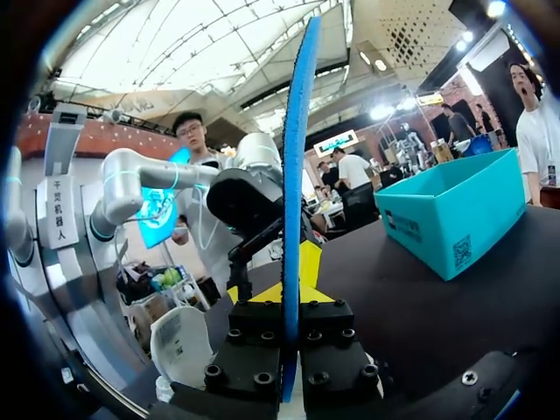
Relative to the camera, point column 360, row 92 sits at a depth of eighteen feet.
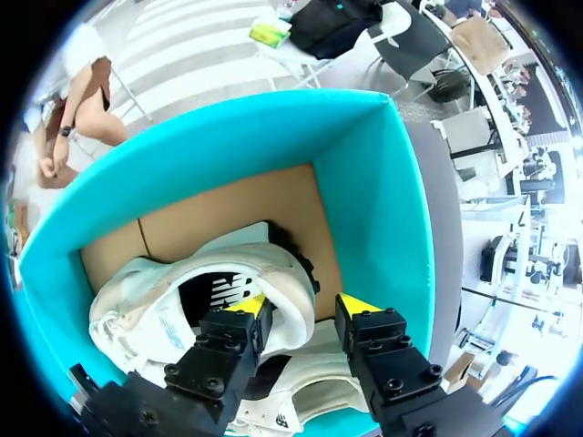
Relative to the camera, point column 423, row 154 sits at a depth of one foot.
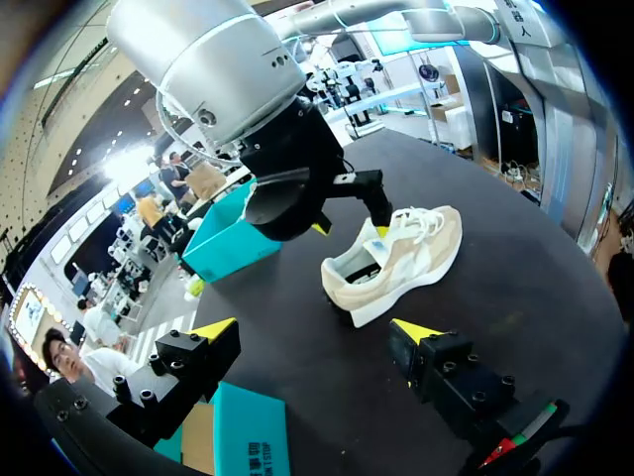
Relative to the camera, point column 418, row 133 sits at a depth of nine feet.
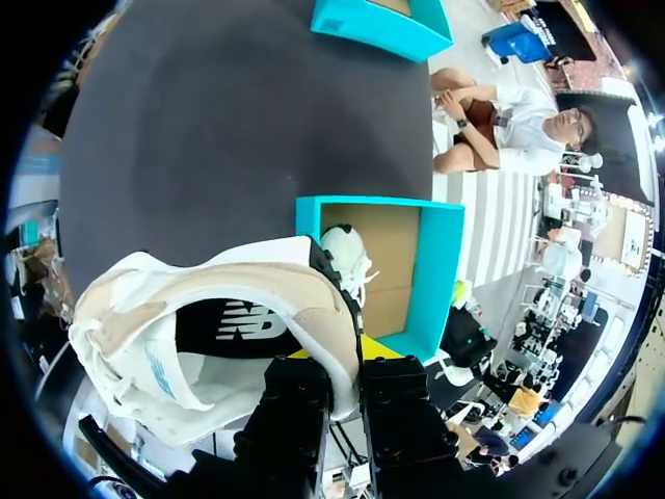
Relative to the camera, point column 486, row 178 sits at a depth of six feet.
